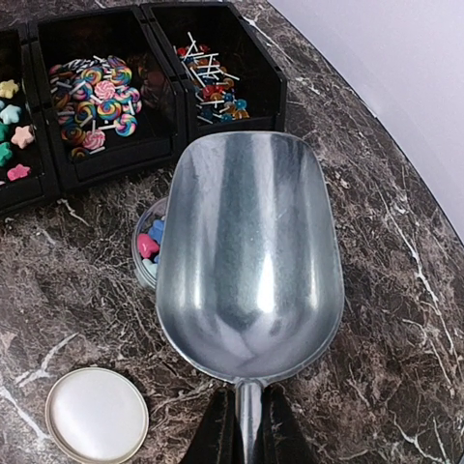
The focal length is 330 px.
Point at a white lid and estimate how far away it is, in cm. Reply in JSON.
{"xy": [95, 410], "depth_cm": 22.4}
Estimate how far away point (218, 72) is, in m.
0.371
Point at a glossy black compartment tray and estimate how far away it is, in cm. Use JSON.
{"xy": [215, 23], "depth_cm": 36.0}
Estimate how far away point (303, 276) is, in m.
0.114
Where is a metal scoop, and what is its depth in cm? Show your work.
Location: (249, 289)
Edge pixels: (157, 298), (343, 298)
Apparent span = 343 - 157 = 186 px
Actual span ≈ 5.9 cm
Distance from the camera = focal length × actual span / apparent span = 330 × 5.9 / 186 = 10.5 cm
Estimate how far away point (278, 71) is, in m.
0.332
